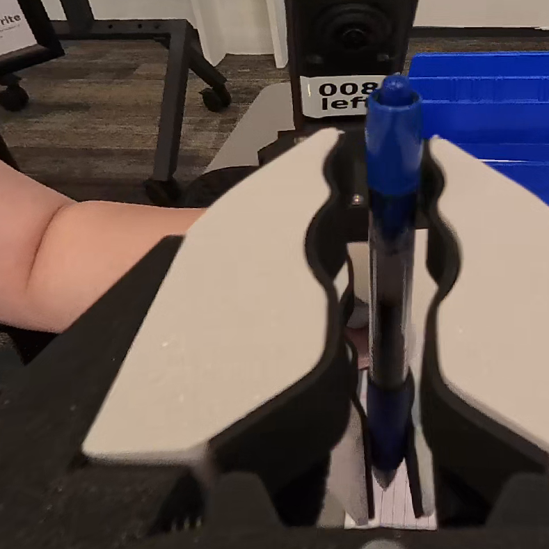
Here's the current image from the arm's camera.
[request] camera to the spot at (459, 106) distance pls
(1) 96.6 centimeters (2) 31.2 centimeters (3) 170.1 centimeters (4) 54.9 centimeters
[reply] 4
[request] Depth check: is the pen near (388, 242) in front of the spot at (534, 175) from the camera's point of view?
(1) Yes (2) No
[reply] 1
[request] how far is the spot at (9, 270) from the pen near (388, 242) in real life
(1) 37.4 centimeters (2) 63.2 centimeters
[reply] 1
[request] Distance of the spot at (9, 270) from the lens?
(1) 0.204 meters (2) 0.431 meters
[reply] 2
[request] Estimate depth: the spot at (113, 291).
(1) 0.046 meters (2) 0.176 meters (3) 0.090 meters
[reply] 3
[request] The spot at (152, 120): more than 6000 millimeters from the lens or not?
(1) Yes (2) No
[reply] 2
